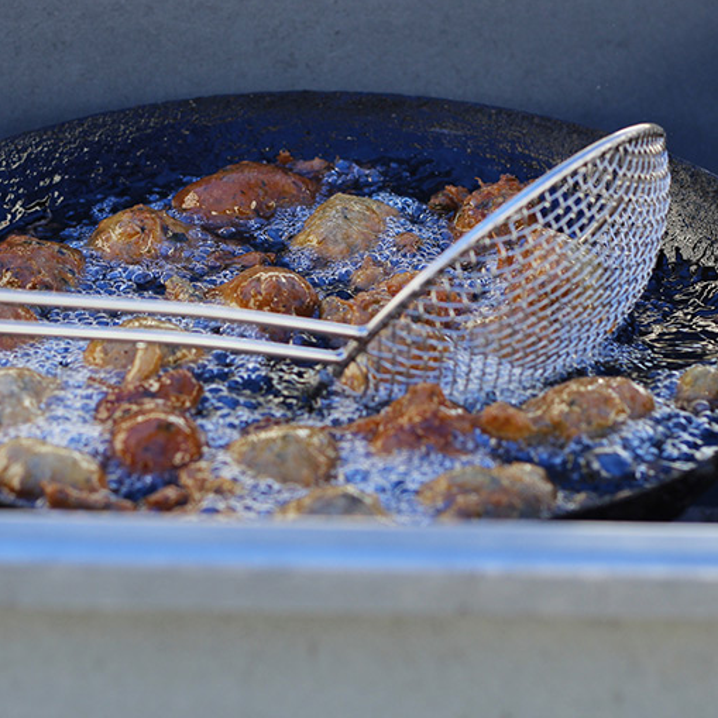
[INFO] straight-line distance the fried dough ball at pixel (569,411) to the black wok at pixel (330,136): 21.9 cm
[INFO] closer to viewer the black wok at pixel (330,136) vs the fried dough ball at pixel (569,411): the fried dough ball
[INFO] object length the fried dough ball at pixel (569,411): 5.9 cm
